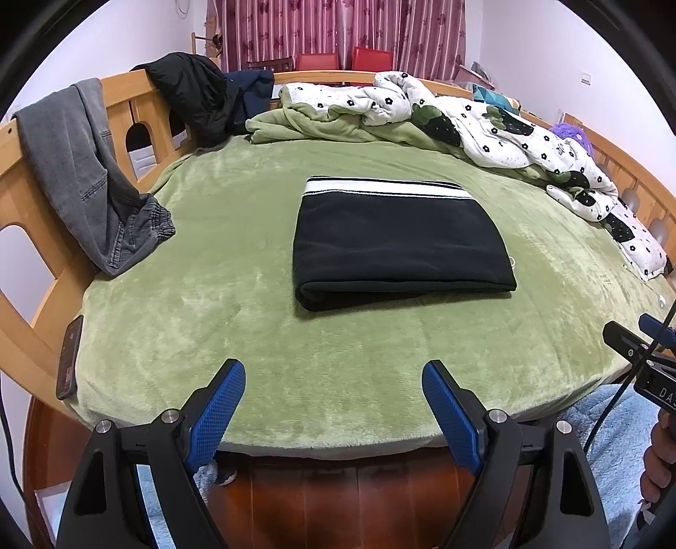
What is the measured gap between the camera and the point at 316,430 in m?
0.232

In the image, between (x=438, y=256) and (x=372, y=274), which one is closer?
(x=372, y=274)

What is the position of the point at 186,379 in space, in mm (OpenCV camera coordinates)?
(-164, 96, 246)

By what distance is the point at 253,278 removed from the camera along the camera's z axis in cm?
35.4

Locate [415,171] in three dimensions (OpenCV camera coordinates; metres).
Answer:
(0.223, -0.329, 0.623)

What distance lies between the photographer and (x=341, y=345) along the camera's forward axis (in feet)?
0.942

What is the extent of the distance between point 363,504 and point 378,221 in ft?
1.903

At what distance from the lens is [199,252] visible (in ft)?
1.298

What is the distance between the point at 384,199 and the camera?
418mm

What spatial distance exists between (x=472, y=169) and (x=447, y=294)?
0.625 meters

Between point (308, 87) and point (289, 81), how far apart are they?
0.105 m

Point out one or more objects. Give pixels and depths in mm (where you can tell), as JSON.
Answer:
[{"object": "phone", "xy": [70, 359]}, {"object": "black pants", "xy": [397, 249], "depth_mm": 333}, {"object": "black jacket", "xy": [194, 97], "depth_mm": 566}]

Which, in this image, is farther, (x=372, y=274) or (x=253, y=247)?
(x=253, y=247)

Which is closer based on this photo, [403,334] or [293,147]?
[403,334]

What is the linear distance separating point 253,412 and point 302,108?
2.973 feet

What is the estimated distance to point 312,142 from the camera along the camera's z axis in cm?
76.3

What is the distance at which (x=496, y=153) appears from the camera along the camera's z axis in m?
0.661

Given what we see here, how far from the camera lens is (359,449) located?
0.231 metres
